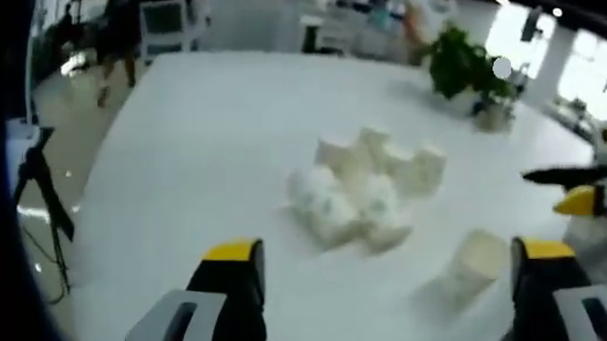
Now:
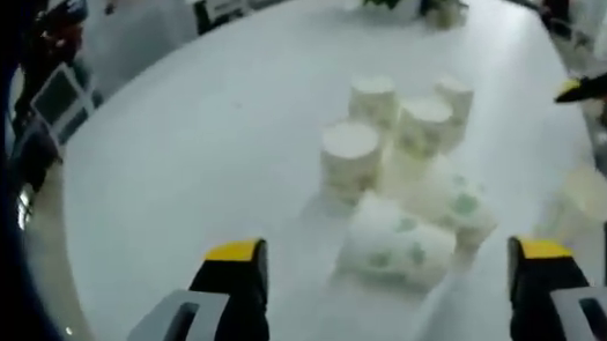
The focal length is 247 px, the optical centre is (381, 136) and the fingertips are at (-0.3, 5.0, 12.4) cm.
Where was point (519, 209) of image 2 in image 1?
[433, 258]
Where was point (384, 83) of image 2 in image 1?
[388, 131]
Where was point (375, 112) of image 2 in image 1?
[368, 143]
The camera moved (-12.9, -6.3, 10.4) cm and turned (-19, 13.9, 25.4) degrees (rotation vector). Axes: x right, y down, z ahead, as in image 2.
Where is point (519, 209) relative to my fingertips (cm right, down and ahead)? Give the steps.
Match in image 1: (433, 258)
Lens distortion: too large to triangulate
Estimated depth ≈ 25.7 cm
Right of the camera ≈ 16.8 cm
Down from the camera ≈ 8.9 cm
Offset = (right, down, depth) − fingertips = (16.8, 8.9, 25.7) − (-0.3, 5.0, 12.4) = (17.1, 3.9, 13.3) cm
Between the fingers? no
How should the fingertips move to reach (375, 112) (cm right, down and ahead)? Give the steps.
Match in image 1: (368, 143)
Lens distortion: small
Corrected for the turn = (368, 143) rotated by (19, -13.9, -25.4) degrees = (291, 79)
Parallax in x = 291 − 375 = -84 px
Pixels from centre = 291 − 381 = -90 px
Depth = (focal length × move right − pixels from centre × move ahead) / parallax = (247 × (-12.9) − (-90) × 10.4) / (-84) = (-3186.3 − (-936)) / (-84) = -2250.3 / (-84) = 26.8 cm
Right of the camera = (x − centre x) × depth / focal length = (375 − 381) × 26.8 / 247 = -0.7 cm
Down from the camera = (y − centre y) × depth / focal length = (112 − 136) × 26.8 / 247 = -2.6 cm
Offset = (right, down, depth) − fingertips = (-0.7, -2.6, 26.8) − (-0.3, 5.0, 12.4) = (-0.4, -7.6, 14.4) cm
Between the fingers? no
